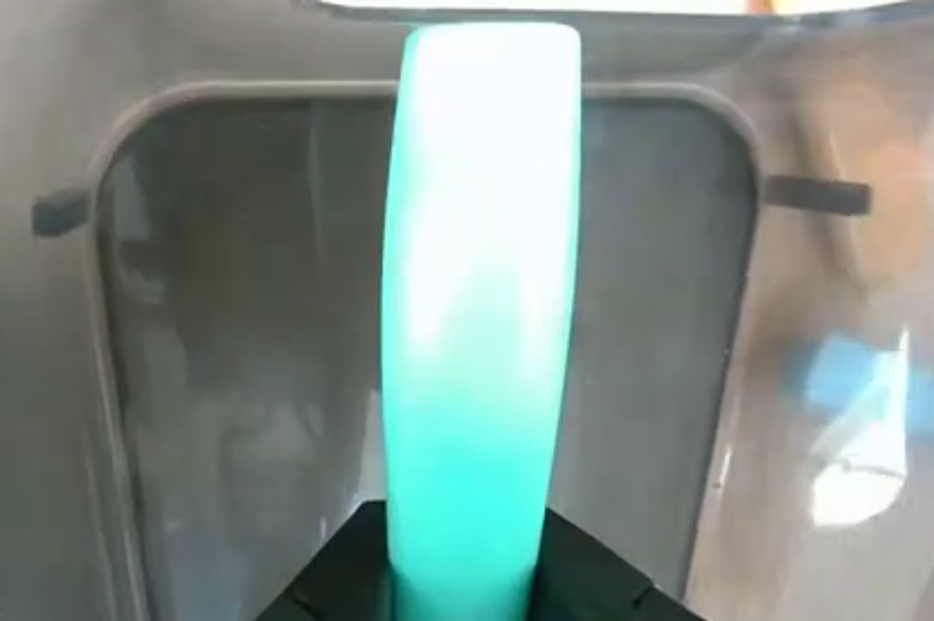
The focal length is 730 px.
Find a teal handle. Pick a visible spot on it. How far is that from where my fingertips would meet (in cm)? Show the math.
Where the fingertips would meet: at (438, 528), depth ≈ 11.0 cm
Teal handle: at (482, 210), depth ≈ 6.2 cm
Ahead = object depth - fingertip depth = 6.2 - 11.0 = -4.8 cm
Right of the fingertips ≈ -0.1 cm
Down from the fingertips ≈ -3.5 cm
Distance = sqrt(ahead^2 + right^2 + down^2) = sqrt((-4.8)^2 + (-0.1)^2 + (-3.5)^2) = 5.9 cm
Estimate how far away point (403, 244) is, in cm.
6.5
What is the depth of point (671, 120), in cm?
13.0
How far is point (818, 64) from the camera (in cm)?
12.9
